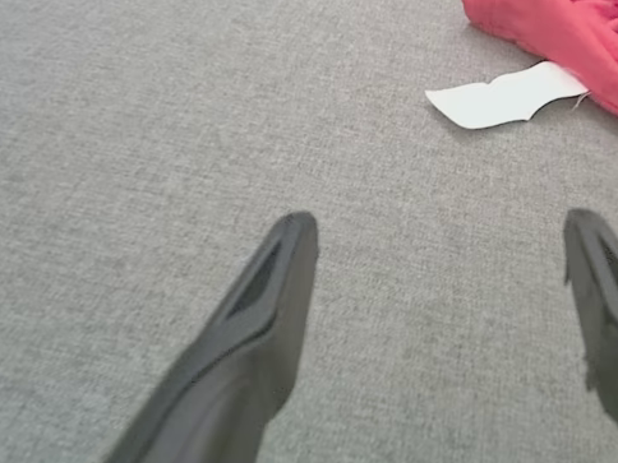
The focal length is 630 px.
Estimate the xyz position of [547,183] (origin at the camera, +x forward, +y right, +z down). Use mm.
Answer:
(201, 80, -16)

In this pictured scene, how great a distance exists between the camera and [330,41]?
253 mm

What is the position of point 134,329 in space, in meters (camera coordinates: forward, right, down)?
(0.162, -0.040, 0.023)

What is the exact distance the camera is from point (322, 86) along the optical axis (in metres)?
0.230

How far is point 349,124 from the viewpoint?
21.6 centimetres

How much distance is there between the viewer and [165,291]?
169 millimetres

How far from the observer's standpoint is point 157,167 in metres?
0.198

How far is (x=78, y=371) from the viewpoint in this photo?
156 mm

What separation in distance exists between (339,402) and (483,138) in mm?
112

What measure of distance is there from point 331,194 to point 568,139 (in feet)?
0.311

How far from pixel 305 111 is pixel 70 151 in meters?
0.073

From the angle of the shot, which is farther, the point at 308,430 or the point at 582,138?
the point at 582,138

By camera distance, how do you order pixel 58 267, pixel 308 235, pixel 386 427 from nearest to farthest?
pixel 308 235 < pixel 386 427 < pixel 58 267

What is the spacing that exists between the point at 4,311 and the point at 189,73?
10.3cm

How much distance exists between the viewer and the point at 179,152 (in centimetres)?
20.2

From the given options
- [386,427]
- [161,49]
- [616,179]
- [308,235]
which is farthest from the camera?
[161,49]

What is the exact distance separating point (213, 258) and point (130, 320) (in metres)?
0.025

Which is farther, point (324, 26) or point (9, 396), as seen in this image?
point (324, 26)

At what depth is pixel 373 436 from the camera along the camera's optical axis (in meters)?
0.147

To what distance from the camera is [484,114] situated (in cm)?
22.4

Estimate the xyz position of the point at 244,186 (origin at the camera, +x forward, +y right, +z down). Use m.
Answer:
(0.193, -0.018, -0.014)

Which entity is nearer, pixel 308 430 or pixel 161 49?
pixel 308 430

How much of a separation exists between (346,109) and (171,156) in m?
0.062
